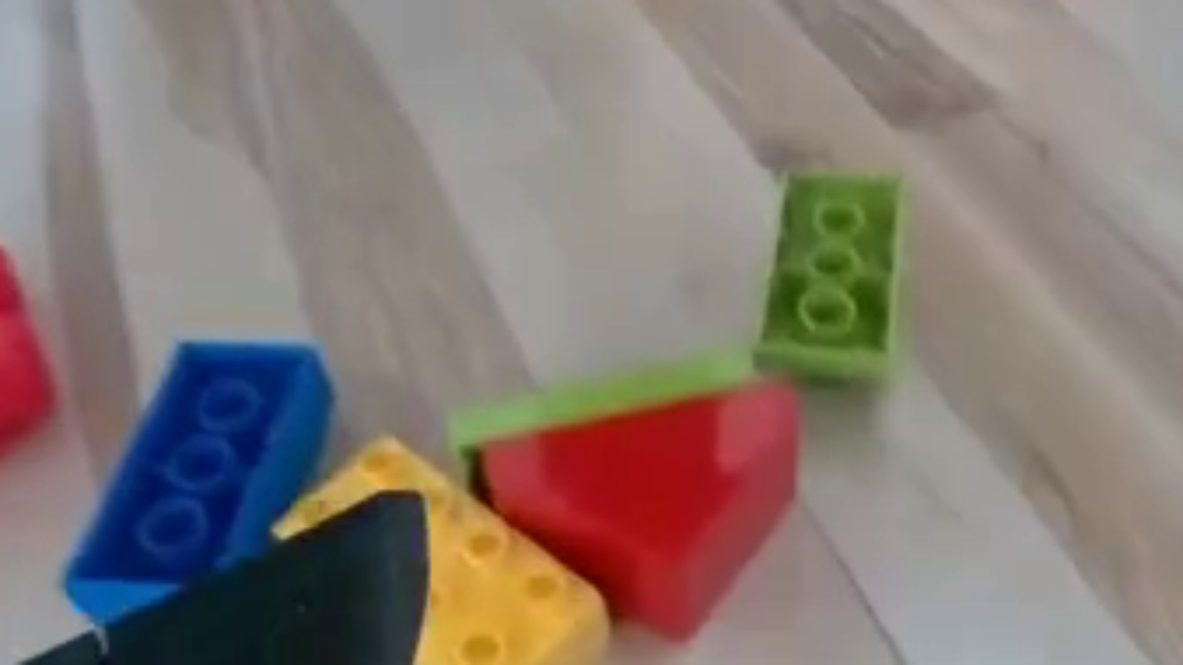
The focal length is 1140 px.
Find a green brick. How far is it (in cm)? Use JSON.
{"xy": [834, 278], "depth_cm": 27.3}
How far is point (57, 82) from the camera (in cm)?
36.9
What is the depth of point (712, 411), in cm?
23.4
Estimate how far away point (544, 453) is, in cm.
22.8
